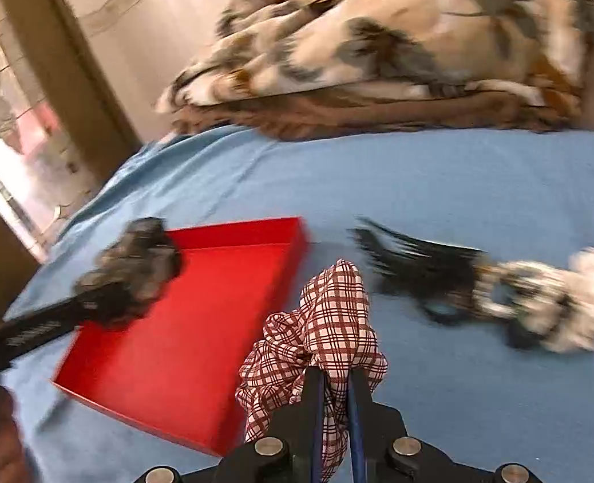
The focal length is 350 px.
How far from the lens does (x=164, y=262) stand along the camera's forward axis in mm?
264

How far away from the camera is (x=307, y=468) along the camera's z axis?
0.063m

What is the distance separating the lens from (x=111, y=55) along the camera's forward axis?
1061 millimetres

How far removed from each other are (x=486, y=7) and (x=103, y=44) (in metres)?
1.260

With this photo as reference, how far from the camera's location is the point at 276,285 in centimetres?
30.1

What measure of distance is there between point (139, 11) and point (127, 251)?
1.114 metres

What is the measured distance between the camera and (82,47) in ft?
3.150

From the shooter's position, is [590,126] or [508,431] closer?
[508,431]

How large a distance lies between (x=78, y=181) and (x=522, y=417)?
131.7 cm

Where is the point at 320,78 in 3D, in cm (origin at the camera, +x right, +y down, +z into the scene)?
(3.1, -25.6, 50.9)

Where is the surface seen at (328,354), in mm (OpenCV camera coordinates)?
(10, 38, 114)

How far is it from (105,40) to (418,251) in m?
1.370

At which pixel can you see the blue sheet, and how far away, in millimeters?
(531, 424), 164 millimeters

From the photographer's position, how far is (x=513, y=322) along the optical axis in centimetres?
21.5

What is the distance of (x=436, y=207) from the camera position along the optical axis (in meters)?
0.354

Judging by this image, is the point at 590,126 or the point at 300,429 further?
the point at 590,126

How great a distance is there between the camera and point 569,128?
0.397 m

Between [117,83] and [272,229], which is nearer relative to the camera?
[272,229]
